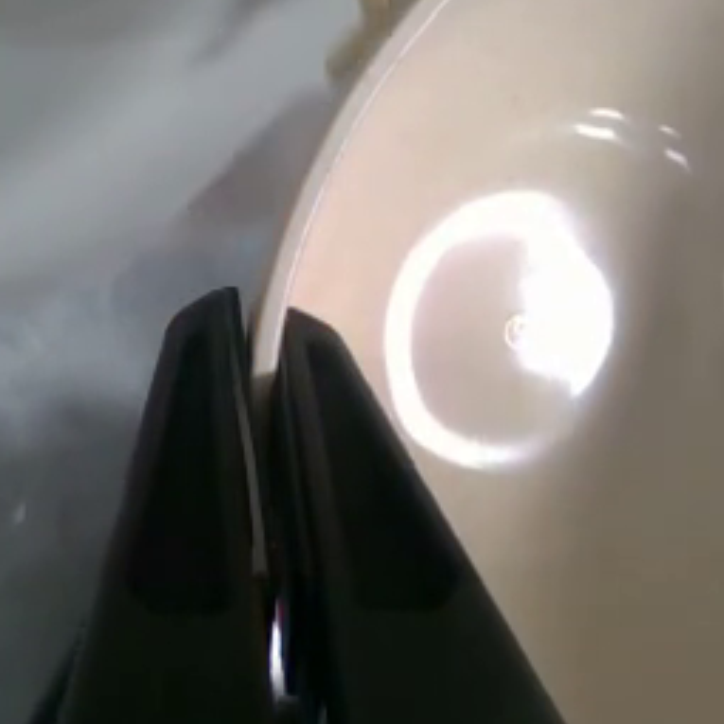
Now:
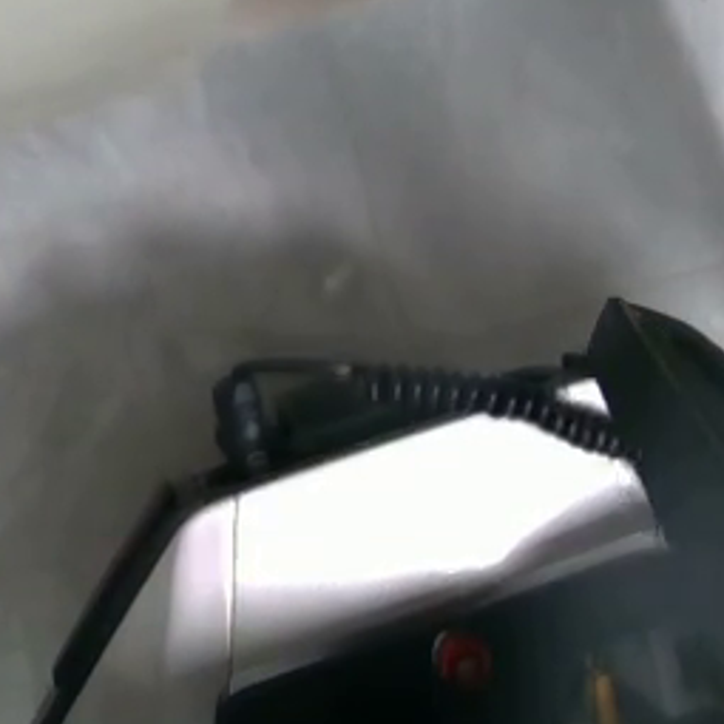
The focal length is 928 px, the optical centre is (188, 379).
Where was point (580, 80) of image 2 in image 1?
hidden
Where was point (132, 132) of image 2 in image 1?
[52, 324]
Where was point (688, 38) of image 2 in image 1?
hidden
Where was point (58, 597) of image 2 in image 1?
out of view
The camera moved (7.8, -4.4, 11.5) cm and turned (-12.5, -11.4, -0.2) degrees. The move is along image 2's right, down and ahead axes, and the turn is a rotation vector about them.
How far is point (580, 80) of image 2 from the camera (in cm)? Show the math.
In image 1: hidden, so can't triangulate
Depth by eye ~ 67.3 cm
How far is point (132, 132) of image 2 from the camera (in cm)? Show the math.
In image 1: (52, 324)
Lens distortion: small
Corrected for the turn = (52, 324) rotated by (12.5, 11.4, 0.2) degrees = (237, 115)
Parallax in x = 237 - 132 = 105 px
Pixels from centre = 237 - 188 = 49 px
Depth = (focal length * move right - pixels from centre * move ahead) / parallax = (928 * 7.8 - 49 * 11.5) / 105 = (7238.4 - 563.5) / 105 = 6674.9 / 105 = 63.6 cm
